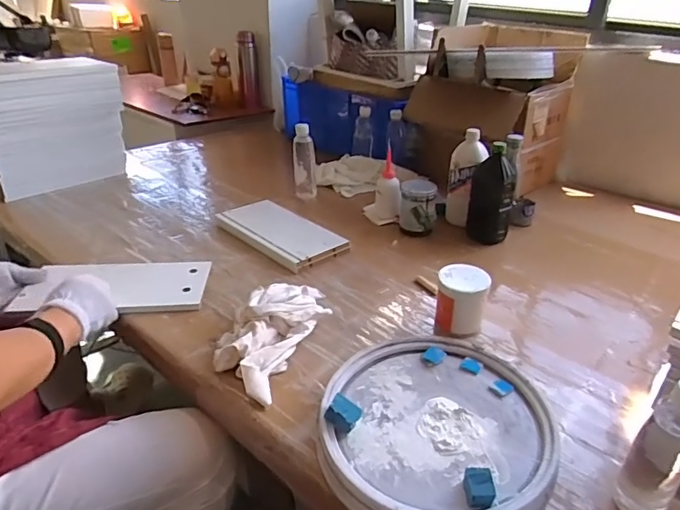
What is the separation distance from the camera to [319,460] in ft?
1.929

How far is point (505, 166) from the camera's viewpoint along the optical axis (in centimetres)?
110.6

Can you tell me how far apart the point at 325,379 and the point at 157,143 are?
4.903 ft

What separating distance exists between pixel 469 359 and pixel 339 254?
44.7cm

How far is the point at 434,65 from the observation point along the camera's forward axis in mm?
1357

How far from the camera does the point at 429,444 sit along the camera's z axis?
0.592 m

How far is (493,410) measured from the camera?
0.642 meters

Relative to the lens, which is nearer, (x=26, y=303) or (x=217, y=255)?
(x=26, y=303)

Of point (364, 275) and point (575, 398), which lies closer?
point (575, 398)

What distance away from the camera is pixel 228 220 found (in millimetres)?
1169

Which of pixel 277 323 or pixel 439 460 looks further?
pixel 277 323

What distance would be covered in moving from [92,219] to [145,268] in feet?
1.001

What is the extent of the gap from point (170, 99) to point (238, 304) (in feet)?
6.733

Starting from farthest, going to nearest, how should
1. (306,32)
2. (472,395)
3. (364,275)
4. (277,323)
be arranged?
(306,32) > (364,275) > (277,323) > (472,395)

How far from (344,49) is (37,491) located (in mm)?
1377

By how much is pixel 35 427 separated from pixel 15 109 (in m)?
0.833

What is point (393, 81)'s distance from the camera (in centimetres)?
152.5

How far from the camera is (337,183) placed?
4.770 ft

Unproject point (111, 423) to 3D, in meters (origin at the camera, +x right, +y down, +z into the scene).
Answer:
(-0.326, 0.242, 0.735)

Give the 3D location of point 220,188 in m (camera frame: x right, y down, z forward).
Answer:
(-0.344, -0.195, 1.473)

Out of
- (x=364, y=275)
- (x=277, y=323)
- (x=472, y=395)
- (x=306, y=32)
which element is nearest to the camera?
(x=472, y=395)

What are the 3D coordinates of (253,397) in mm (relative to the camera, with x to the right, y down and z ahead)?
(-115, 194, 674)

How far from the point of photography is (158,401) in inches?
56.22
